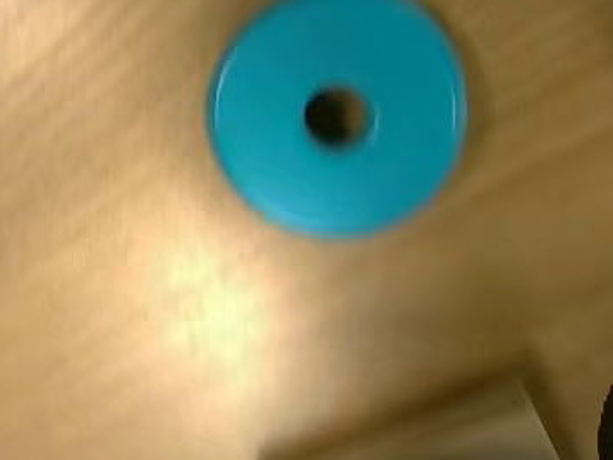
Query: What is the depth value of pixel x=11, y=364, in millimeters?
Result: 199
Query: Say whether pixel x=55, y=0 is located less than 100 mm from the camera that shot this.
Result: Nope
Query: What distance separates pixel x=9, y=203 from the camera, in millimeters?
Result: 184
